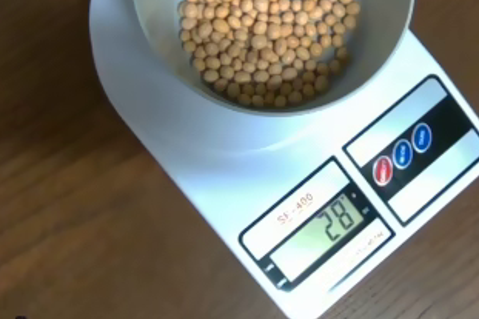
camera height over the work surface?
About 282 millimetres.
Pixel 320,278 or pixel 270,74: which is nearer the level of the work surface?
Pixel 320,278.
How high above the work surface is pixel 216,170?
About 28 millimetres.
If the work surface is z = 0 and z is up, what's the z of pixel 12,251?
About 0 millimetres.
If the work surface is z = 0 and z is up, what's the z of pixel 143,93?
About 41 millimetres.
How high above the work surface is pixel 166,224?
About 0 millimetres.
